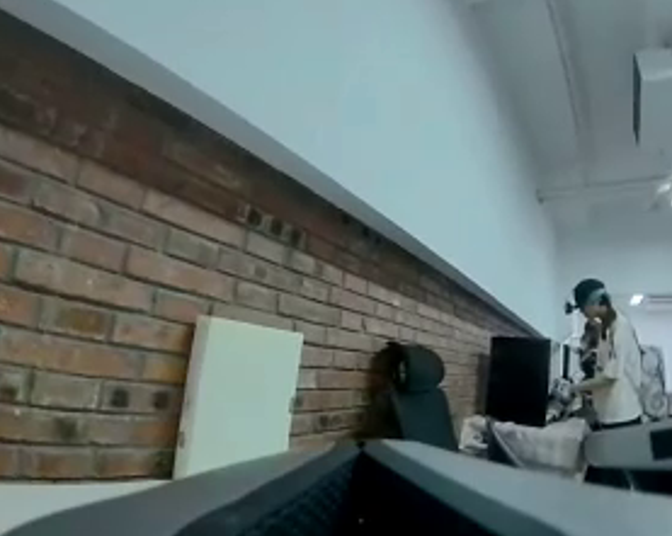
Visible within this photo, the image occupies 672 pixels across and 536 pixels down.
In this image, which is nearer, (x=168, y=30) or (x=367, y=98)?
(x=168, y=30)

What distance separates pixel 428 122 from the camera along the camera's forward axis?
122.0 centimetres

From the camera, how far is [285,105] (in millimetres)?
689

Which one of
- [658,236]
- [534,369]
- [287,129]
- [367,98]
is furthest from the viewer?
[658,236]

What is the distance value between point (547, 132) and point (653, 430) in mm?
3248

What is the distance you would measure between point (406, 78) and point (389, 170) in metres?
0.369

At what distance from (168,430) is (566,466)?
5.428ft

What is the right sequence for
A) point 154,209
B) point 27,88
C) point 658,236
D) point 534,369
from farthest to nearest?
point 658,236 > point 534,369 > point 154,209 > point 27,88

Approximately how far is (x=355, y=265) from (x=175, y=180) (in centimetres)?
59.5

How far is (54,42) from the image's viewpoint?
0.470m

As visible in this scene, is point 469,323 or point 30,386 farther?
point 469,323

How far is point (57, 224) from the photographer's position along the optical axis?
0.499m

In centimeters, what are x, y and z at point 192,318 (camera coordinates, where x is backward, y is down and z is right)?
(-68.8, 10.0, -27.8)

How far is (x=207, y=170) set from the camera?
72.2cm

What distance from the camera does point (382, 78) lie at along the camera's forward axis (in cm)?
98.4

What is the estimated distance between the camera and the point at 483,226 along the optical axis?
1.691 meters

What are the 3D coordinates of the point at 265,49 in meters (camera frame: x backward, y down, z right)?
(-0.645, -0.426, -0.140)

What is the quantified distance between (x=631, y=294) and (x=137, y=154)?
4.864 meters

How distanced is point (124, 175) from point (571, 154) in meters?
3.534

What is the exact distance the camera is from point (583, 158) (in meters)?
2.924

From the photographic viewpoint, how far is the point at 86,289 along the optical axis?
534mm

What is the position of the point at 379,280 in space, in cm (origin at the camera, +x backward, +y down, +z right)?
(-121.0, 4.1, 14.5)

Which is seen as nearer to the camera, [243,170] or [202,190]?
[202,190]
